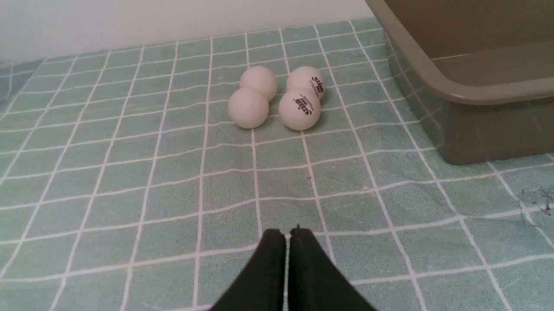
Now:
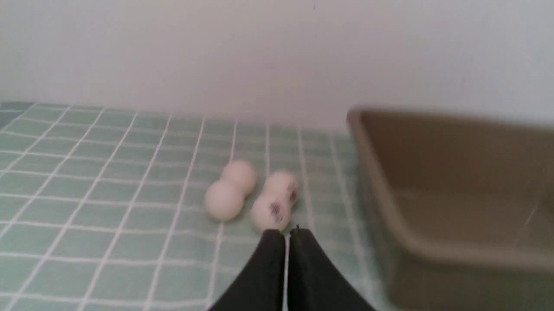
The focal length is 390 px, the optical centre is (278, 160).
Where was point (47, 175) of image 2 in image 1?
[74, 123]
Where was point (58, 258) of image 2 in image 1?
[106, 193]
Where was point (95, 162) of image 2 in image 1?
[115, 102]
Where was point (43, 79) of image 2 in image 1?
[43, 35]
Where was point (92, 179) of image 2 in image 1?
[116, 117]
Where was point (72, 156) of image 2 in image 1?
[91, 101]
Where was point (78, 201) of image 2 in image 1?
[109, 140]
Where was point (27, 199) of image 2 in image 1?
[61, 149]
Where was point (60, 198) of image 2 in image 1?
[92, 141]
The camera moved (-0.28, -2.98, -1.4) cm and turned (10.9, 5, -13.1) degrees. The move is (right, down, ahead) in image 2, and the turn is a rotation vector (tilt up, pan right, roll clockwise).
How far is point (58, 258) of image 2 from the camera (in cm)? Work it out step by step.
Same point in image 1: (106, 193)
Lens distortion: small
Corrected for the turn = (106, 193) rotated by (-10.9, -5, 13.1) degrees = (47, 225)
Parallax in y = 225 - 258 = -33 px
Pixels from centre = 225 - 160 = 65 px
Depth = (focal length × move down - pixels from centre × move ahead) / parallax = (390 × (-2.98) - 65 × (-1.4)) / (-33) = (-1162.2 - (-91)) / (-33) = -1071.2 / (-33) = 32.5 cm
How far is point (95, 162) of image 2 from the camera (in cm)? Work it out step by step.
Same point in image 1: (115, 102)
Lens distortion: small
Corrected for the turn = (115, 102) rotated by (-10.9, -5, 13.1) degrees = (87, 135)
Parallax in y = 135 - 162 = -27 px
Pixels from centre = 135 - 160 = -25 px
Depth = (focal length × move down - pixels from centre × move ahead) / parallax = (390 × (-2.98) - (-25) × (-1.4)) / (-27) = (-1162.2 - 35) / (-27) = -1197.2 / (-27) = 44.3 cm
